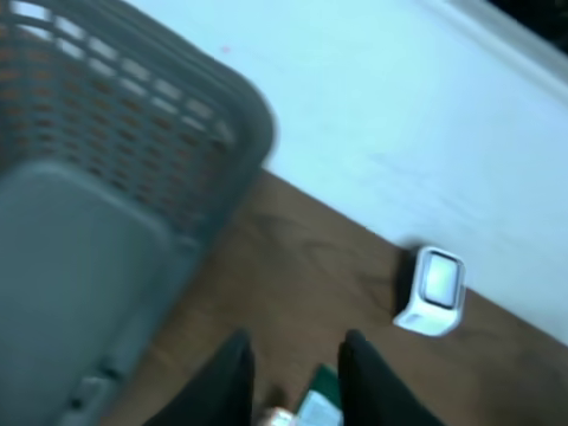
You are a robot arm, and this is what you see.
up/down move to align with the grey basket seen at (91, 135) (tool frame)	Down: 4cm.
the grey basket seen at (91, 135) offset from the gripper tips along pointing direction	38cm.
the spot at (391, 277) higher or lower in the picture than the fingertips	Higher.
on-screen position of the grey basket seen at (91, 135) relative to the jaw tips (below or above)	Above.
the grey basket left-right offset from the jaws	Left: 24cm.
